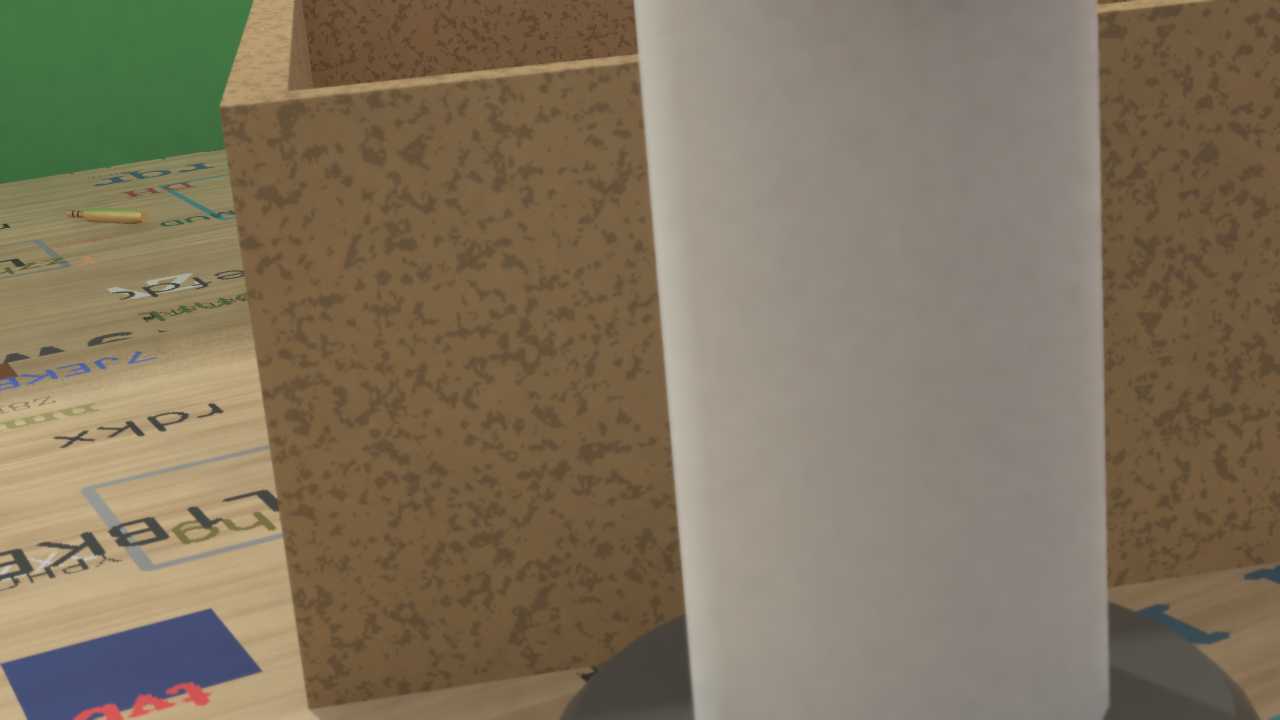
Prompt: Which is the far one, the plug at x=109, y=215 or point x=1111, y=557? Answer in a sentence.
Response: Of the plug at x=109, y=215 and point x=1111, y=557, the one sitting further away is the plug at x=109, y=215.

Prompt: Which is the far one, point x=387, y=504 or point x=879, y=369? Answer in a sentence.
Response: Of point x=387, y=504 and point x=879, y=369, the one sitting further away is point x=387, y=504.

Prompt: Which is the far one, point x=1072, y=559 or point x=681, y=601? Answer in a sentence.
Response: Of point x=1072, y=559 and point x=681, y=601, the one sitting further away is point x=681, y=601.

